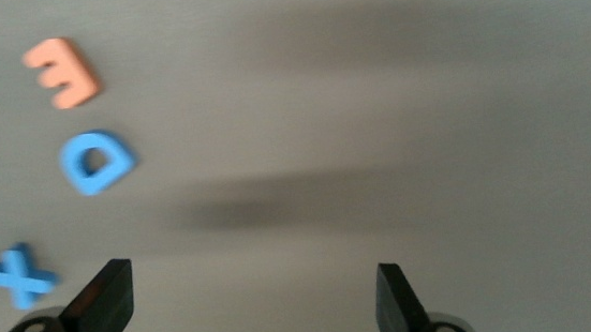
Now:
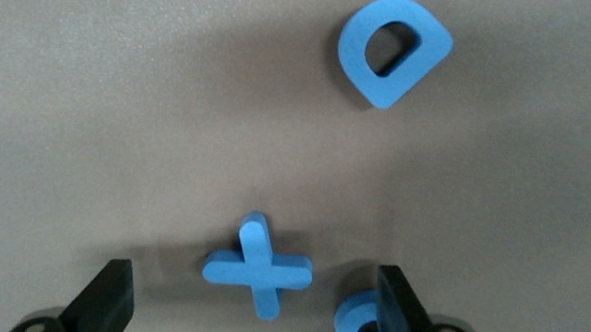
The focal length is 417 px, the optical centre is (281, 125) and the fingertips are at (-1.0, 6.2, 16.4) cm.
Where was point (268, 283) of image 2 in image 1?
[23, 287]
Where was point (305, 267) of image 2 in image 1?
[50, 280]
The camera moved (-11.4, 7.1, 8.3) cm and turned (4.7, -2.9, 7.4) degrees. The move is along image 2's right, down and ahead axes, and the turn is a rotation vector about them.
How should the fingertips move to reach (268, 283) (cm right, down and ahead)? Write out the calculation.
In image 1: (23, 287)
Lens distortion: small
Without the rotation = (23, 287) rotated by (-4.7, 2.9, -7.4) degrees = (67, 354)
Parallax in x = 67 − 268 = -201 px
Pixels from centre = 67 − 281 = -214 px
Depth = (focal length × move right − pixels from centre × move ahead) ÷ parallax = (417 × (-11.4) − (-214) × 8.3) ÷ (-201) = (-4753.8 − (-1776.2)) ÷ (-201) = -2977.6 ÷ (-201) = 14.8 cm
Right of the camera = (x − centre x) × depth ÷ focal length = (268 − 281) × 14.8 ÷ 417 = -0.5 cm
Down from the camera = (y − centre y) × depth ÷ focal length = (283 − 125) × 14.8 ÷ 417 = 5.6 cm
Offset = (right, down, depth) − fingertips = (-0.5, 5.6, 14.8) − (-1.0, 6.2, 16.4) = (0.5, -0.6, -1.6) cm
Would closing now pinch that exact spot? yes
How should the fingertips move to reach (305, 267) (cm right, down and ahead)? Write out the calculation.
In image 1: (50, 280)
Lens distortion: small
Without the rotation = (50, 280) rotated by (-4.7, 2.9, -7.4) degrees = (93, 344)
Parallax in x = 93 − 305 = -212 px
Pixels from centre = 93 − 281 = -188 px
Depth = (focal length × move right − pixels from centre × move ahead) ÷ parallax = (417 × (-11.4) − (-188) × 8.3) ÷ (-212) = (-4753.8 − (-1560.4)) ÷ (-212) = -3193.4 ÷ (-212) = 15.1 cm
Right of the camera = (x − centre x) × depth ÷ focal length = (305 − 281) × 15.1 ÷ 417 = 0.9 cm
Down from the camera = (y − centre y) × depth ÷ focal length = (267 − 125) × 15.1 ÷ 417 = 5.1 cm
Offset = (right, down, depth) − fingertips = (0.9, 5.1, 15.1) − (-1.0, 6.2, 16.4) = (1.9, -1.1, -1.3) cm
Would closing now pinch that exact spot? maybe
